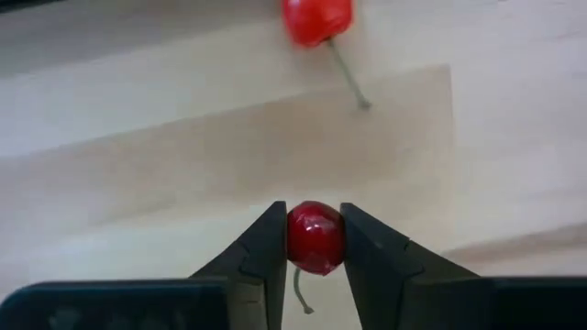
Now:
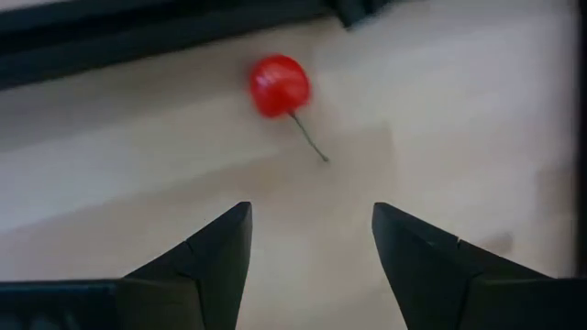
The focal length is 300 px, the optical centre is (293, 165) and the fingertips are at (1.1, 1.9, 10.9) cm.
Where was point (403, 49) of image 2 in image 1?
out of view
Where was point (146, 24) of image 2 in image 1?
out of view
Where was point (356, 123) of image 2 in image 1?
[408, 63]
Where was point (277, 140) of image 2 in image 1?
[313, 79]
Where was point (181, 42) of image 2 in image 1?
out of view
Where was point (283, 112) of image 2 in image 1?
[319, 39]
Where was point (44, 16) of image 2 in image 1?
out of view
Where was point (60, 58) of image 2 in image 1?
out of view
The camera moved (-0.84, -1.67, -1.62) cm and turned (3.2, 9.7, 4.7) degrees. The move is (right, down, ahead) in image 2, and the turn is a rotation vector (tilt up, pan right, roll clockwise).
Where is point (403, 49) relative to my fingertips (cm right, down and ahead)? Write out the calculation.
In image 1: out of view, so can't triangulate
Depth by eye ≈ 14.4 cm
Right of the camera = (x - centre x) × depth / focal length = (403 - 293) × 14.4 / 300 = 5.3 cm
Down from the camera = (y - centre y) × depth / focal length = (49 - 165) × 14.4 / 300 = -5.6 cm
Offset = (right, down, depth) - fingertips = (5.3, -5.6, 14.4) - (1.1, 1.9, 10.9) = (4.2, -7.5, 3.5) cm
Between the fingers? no
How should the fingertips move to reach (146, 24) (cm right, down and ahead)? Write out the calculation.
In image 1: out of view, so can't triangulate
Depth by eye ≈ 10.3 cm
Right of the camera = (x - centre x) × depth / focal length = (146 - 293) × 10.3 / 300 = -5.0 cm
Down from the camera = (y - centre y) × depth / focal length = (24 - 165) × 10.3 / 300 = -4.8 cm
Offset = (right, down, depth) - fingertips = (-5.0, -4.8, 10.3) - (1.1, 1.9, 10.9) = (-6.1, -6.7, -0.6) cm
Between the fingers? no
